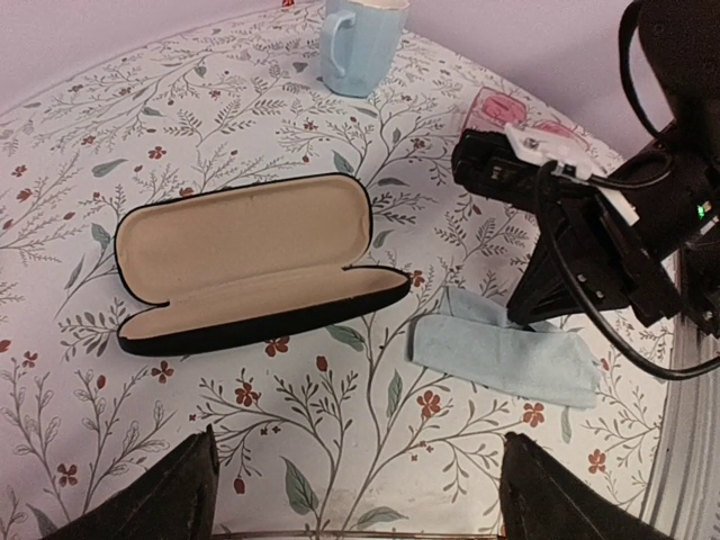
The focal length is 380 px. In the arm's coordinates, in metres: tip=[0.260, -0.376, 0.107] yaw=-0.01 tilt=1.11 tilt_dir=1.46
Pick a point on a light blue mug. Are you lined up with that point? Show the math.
Light blue mug: at (361, 33)
Going straight down, the gripper lands at: (316, 485)
Error right in the picture ≈ 0.005 m
Error up in the picture ≈ 0.346 m
Picture right, in the arm's axes = (cos(yaw), sin(yaw)) = (cos(-0.01), sin(-0.01)) = (1.000, -0.010)
Picture up, in the arm's axes = (-sin(yaw), cos(yaw)) = (0.010, 1.000)
Move = error right × picture right + error up × picture up = 0.005 × (1.000, -0.010) + 0.346 × (0.010, 1.000) = (0.008, 0.346) m
Target = tip + move = (0.260, -0.376) + (0.008, 0.346) = (0.268, -0.030) m
Length of the move = √(0.008² + 0.346²) = 0.346 m
Lined up (within 0.02 m)? 0.346 ≥ 0.02, so no
